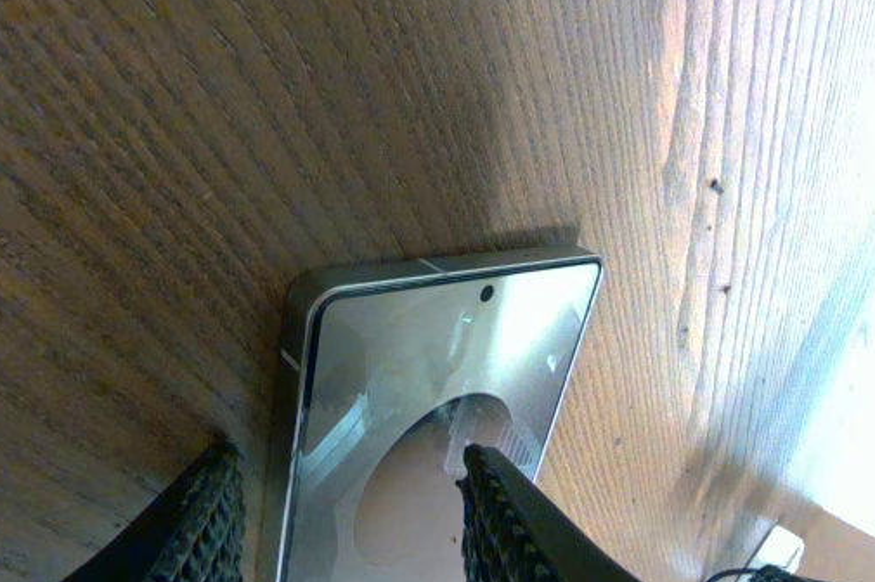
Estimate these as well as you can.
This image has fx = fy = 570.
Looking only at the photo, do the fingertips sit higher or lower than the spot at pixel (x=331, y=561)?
higher

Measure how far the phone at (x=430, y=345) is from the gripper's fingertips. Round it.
1 in

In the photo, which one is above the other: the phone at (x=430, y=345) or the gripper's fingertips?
the phone at (x=430, y=345)

